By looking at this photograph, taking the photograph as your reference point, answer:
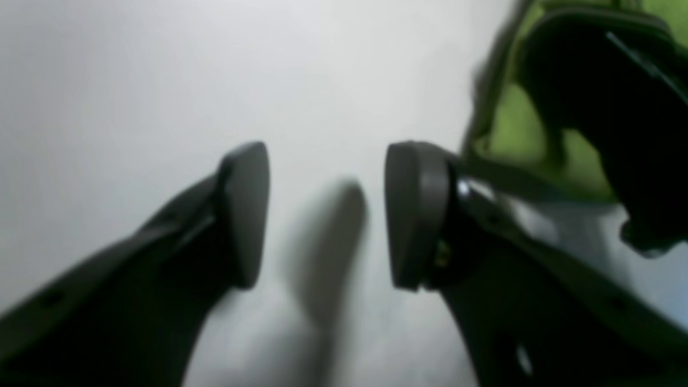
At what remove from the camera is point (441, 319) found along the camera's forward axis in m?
0.175

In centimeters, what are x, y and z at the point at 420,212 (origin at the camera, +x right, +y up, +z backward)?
(1.8, -0.5, -8.4)

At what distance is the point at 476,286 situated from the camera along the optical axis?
0.082 m

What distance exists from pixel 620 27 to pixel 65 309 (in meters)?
0.184

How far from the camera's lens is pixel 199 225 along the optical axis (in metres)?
0.077

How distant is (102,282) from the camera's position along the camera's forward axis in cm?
5.7

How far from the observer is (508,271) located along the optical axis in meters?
0.072

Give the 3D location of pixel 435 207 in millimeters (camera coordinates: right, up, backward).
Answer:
(22, -3, -84)

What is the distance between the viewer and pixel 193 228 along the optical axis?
2.99 inches

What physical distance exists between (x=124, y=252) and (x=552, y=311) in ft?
0.258

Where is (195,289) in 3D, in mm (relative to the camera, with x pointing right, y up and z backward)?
(-35, -23, -81)

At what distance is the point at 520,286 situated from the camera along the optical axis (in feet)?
0.226

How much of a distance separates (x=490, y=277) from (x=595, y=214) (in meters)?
0.179

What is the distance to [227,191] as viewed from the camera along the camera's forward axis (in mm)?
82

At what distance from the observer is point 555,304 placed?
0.201 ft
